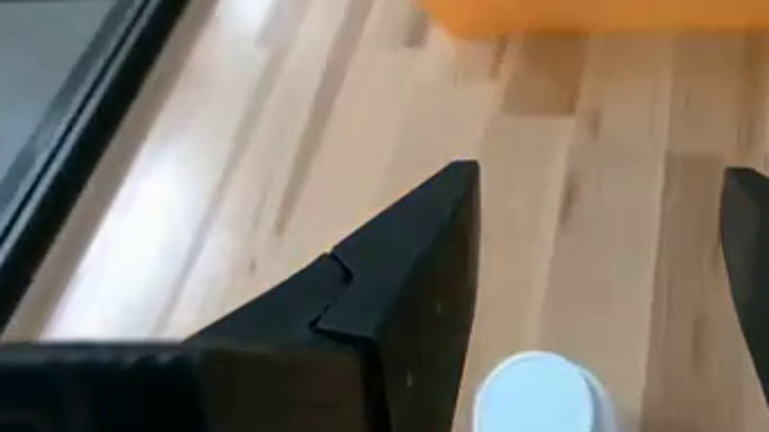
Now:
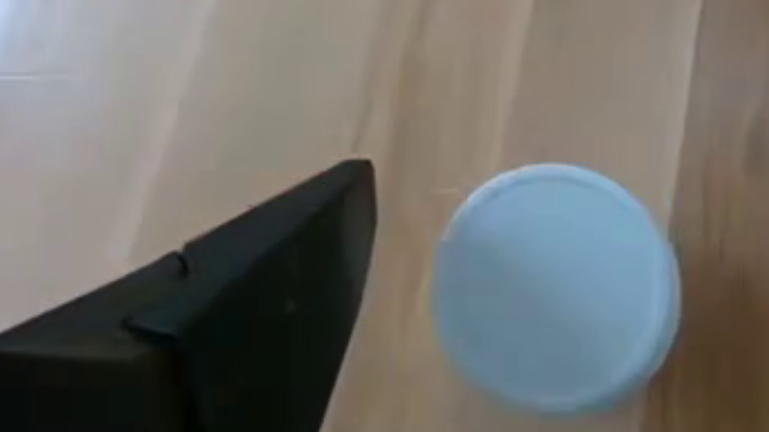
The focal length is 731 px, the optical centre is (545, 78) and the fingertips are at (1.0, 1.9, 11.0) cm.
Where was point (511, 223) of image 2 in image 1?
[513, 386]
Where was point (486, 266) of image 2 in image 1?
[500, 410]
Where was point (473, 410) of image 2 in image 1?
out of view
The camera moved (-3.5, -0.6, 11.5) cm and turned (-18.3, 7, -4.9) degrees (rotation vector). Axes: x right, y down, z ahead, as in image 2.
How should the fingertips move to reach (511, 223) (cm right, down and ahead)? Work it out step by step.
In image 1: (513, 386)
Lens distortion: small
Without the rotation = (513, 386) rotated by (18.3, -7, 4.9) degrees = (413, 131)
Shift in x = 413 - 511 = -98 px
Pixels from centre = 413 - 545 = -132 px
Depth = (focal length × move right - pixels from centre × move ahead) / shift = (731 × (-3.5) - (-132) × 11.5) / (-98) = (-2558.5 - (-1518)) / (-98) = -1040.5 / (-98) = 10.6 cm
Right of the camera = (x - centre x) × depth / focal length = (511 - 545) × 10.6 / 731 = -0.5 cm
Down from the camera = (y - centre y) × depth / focal length = (223 - 78) × 10.6 / 731 = 2.1 cm
From the fingertips = (right, down, depth) - fingertips = (-0.5, 2.1, 10.6) - (1.0, 1.9, 11.0) = (-1.5, 0.2, -0.4) cm
Between the fingers? yes
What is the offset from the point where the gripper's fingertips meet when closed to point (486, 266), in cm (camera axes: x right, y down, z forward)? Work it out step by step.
In image 1: (500, 410)
Lens distortion: small
Without the rotation = (500, 410) rotated by (18.3, -7, 4.9) degrees = (399, 151)
Shift in y = 151 - 266 = -115 px
Pixels from centre = 151 - 78 = 73 px
Depth = (focal length × move down - pixels from centre × move ahead) / shift = (731 × (-0.6) - 73 × 11.5) / (-115) = (-438.6 - 839.5) / (-115) = -1278.1 / (-115) = 11.1 cm
Right of the camera = (x - centre x) × depth / focal length = (486 - 545) × 11.1 / 731 = -0.9 cm
Down from the camera = (y - centre y) × depth / focal length = (266 - 78) × 11.1 / 731 = 2.9 cm
From the fingertips = (right, down, depth) - fingertips = (-0.9, 2.9, 11.1) - (1.0, 1.9, 11.0) = (-1.9, 1.0, 0.1) cm
Between the fingers? yes
